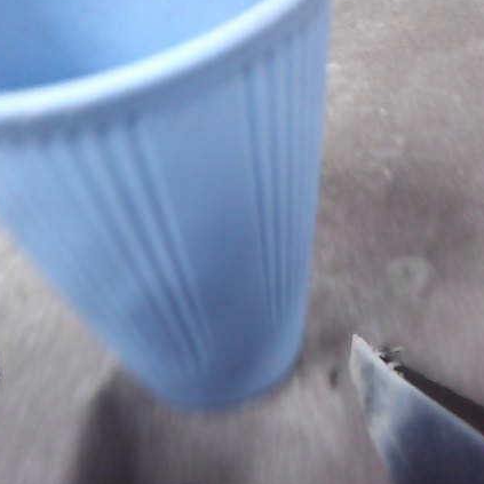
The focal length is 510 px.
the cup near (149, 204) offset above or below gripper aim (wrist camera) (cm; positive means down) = -5.2
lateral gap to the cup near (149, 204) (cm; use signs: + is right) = -0.5
